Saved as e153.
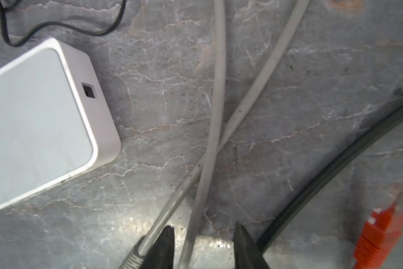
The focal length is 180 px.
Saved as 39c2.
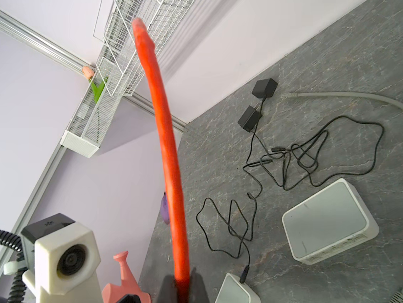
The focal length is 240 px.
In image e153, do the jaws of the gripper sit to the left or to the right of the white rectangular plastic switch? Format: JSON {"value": "right"}
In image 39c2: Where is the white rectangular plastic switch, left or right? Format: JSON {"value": "right"}
